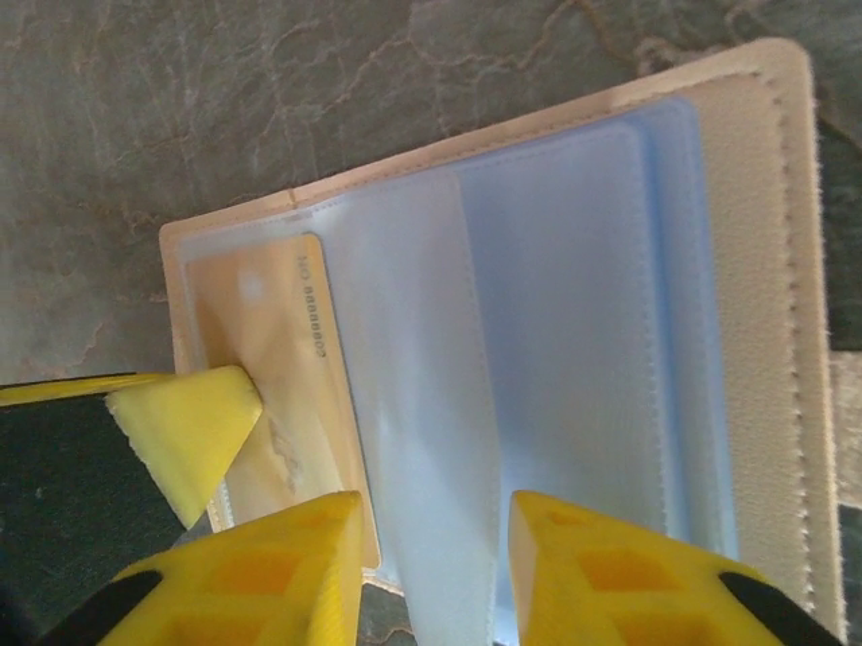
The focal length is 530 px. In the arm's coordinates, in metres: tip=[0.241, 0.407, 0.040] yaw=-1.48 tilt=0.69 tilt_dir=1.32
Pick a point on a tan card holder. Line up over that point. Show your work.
Tan card holder: at (749, 93)
Spot straight below the gripper: (487, 479)
Gap right in the picture ~ 0.037 m
Gap up in the picture ~ 0.069 m
Picture right, in the arm's axes = (cos(yaw), sin(yaw)) = (cos(-1.48), sin(-1.48)) = (0.091, -0.996)
Picture up, in the arm's axes = (-sin(yaw), cos(yaw)) = (0.996, 0.091)
Move = gap right * picture right + gap up * picture up = 0.037 * (0.091, -0.996) + 0.069 * (0.996, 0.091) = (0.072, -0.031) m
New position = tip + move = (0.241, 0.407) + (0.072, -0.031) = (0.313, 0.376) m
Distance to move = sqrt(0.072**2 + (-0.031)**2) = 0.078 m
Lined up before moving (within 0.02 m)? 0.078 >= 0.02, so no
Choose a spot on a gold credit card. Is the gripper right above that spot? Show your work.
Gold credit card: at (261, 299)
Spot straight below the gripper: (487, 479)
Gap right in the picture ~ -0.070 m
Gap up in the picture ~ 0.027 m
Picture right, in the arm's axes = (cos(yaw), sin(yaw)) = (cos(-1.48), sin(-1.48)) = (0.091, -0.996)
Picture up, in the arm's axes = (-sin(yaw), cos(yaw)) = (0.996, 0.091)
Move = gap right * picture right + gap up * picture up = -0.070 * (0.091, -0.996) + 0.027 * (0.996, 0.091) = (0.021, 0.072) m
New position = tip + move = (0.241, 0.407) + (0.021, 0.072) = (0.262, 0.479) m
Distance to move = sqrt(0.021**2 + 0.072**2) = 0.075 m
Lined up (within 0.02 m)? 0.075 >= 0.02, so no
